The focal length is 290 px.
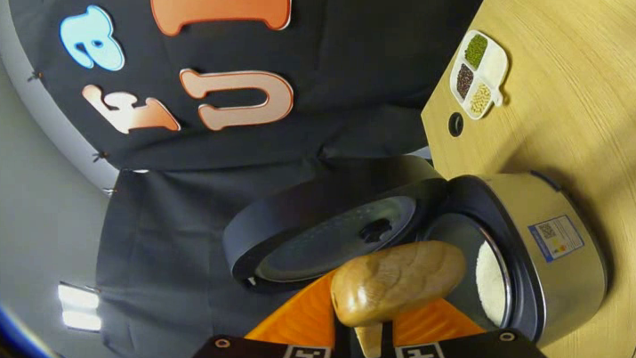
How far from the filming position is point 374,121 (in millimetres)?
908

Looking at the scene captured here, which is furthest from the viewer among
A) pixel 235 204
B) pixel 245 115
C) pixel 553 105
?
pixel 235 204

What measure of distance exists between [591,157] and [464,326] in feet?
1.07

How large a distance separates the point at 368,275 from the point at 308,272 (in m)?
0.27

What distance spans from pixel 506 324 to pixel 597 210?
202mm

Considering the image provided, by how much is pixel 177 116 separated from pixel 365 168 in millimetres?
761

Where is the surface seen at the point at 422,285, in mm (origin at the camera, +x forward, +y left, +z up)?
(96, -37, -47)

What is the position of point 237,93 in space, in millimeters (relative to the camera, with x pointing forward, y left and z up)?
(731, 229, 255)

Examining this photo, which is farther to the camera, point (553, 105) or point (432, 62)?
point (432, 62)

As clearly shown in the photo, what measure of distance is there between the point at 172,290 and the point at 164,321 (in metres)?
0.15

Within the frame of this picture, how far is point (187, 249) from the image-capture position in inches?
38.83

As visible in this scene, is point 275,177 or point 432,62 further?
point 275,177

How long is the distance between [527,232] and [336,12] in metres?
0.56

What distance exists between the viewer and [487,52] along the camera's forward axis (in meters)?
0.41

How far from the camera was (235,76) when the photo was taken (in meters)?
0.67

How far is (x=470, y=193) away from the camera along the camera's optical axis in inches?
9.85

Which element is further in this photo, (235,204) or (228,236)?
(235,204)

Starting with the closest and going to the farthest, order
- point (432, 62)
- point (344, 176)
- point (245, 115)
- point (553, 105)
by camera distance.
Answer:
1. point (344, 176)
2. point (553, 105)
3. point (432, 62)
4. point (245, 115)

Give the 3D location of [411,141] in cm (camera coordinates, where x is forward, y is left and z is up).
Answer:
(99.8, -34.2, 15.3)

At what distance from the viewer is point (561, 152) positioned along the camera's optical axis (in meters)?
0.28

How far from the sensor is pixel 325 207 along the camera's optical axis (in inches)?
8.00

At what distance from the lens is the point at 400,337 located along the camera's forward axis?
3.28 inches

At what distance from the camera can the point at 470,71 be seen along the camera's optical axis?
477 millimetres
